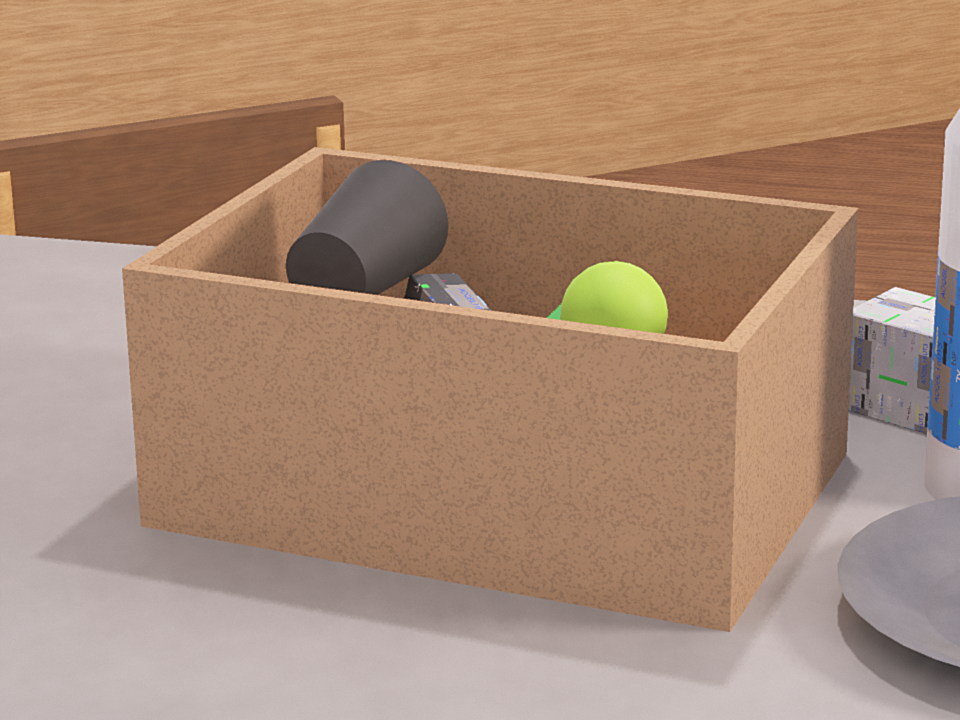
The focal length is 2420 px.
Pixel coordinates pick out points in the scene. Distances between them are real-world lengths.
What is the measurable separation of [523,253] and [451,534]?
268 millimetres

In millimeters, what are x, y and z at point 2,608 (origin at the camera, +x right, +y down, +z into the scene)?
(-277, 144, 1404)

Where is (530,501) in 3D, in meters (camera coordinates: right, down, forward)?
(0.029, 0.081, 1.386)

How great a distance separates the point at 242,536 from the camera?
1.48 m

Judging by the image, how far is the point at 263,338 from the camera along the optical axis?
1.42 m

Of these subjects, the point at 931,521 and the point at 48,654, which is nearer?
the point at 48,654

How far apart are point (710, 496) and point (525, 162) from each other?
3.85m

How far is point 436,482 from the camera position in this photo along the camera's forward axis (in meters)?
1.41

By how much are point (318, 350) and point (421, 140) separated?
3658 millimetres

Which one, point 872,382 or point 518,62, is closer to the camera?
point 872,382

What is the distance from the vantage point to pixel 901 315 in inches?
63.96

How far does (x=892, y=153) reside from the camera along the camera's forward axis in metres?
5.36

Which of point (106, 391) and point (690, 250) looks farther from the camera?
point (106, 391)

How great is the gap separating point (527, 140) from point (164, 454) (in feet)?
12.19

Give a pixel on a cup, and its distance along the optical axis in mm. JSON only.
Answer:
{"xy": [371, 231], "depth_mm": 1485}

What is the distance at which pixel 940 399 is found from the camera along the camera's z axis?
149.9 centimetres

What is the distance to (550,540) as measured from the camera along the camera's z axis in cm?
139.0

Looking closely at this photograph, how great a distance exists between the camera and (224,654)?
1.35 metres
